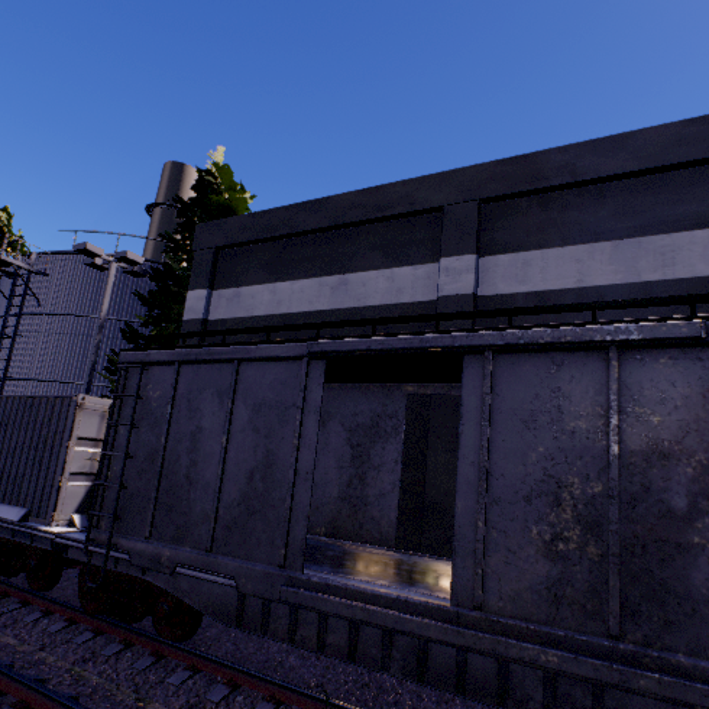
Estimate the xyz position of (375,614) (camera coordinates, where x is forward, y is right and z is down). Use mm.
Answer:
(5172, 245, 3008)

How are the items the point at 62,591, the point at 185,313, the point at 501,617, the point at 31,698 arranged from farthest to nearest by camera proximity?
the point at 185,313
the point at 62,591
the point at 31,698
the point at 501,617

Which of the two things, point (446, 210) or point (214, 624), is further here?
point (446, 210)

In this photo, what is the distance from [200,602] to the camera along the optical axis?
6.85 m

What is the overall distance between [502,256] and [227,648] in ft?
32.5

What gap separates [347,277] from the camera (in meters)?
13.3

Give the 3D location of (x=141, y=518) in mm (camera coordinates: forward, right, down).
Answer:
(7670, -3467, 2700)

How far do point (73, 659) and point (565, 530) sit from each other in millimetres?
7545

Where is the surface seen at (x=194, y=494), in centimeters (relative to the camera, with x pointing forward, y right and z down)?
(723, -246, 218)

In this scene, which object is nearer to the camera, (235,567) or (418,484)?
(235,567)

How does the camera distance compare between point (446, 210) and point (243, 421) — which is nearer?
point (243, 421)

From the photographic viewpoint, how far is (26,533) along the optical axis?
9.58m

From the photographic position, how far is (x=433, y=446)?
1058cm

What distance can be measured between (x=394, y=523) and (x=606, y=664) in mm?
4826

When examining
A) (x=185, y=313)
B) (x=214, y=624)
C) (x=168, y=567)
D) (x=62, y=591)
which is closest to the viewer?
(x=168, y=567)

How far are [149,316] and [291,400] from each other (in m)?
14.6

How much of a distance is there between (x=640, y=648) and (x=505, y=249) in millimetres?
8977

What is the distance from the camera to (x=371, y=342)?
6.15 m

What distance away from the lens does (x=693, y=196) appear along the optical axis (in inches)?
371

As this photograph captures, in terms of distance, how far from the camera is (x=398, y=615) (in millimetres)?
5040

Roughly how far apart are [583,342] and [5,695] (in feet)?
26.8

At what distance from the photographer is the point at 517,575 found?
4699mm

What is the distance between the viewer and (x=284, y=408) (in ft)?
22.3
